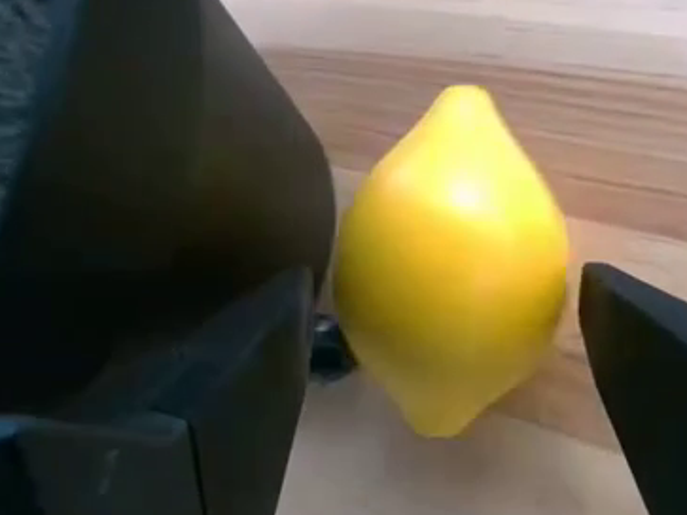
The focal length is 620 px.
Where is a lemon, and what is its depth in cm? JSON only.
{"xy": [455, 260], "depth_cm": 9.7}
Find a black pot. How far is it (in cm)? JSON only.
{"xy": [63, 167], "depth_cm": 6.5}
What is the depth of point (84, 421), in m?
0.057
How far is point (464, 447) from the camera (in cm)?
13.0
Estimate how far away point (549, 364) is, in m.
0.129
